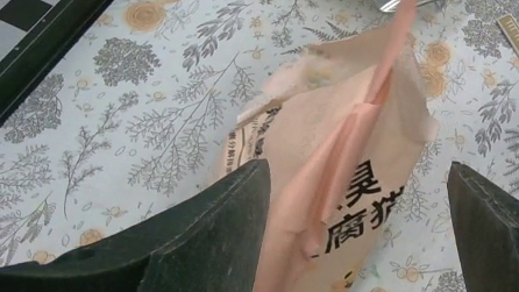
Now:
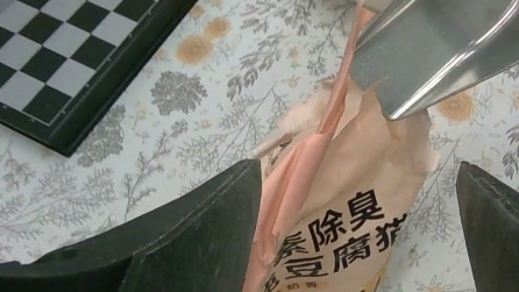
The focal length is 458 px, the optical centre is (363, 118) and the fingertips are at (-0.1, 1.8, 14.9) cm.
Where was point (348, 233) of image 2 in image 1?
[344, 209]
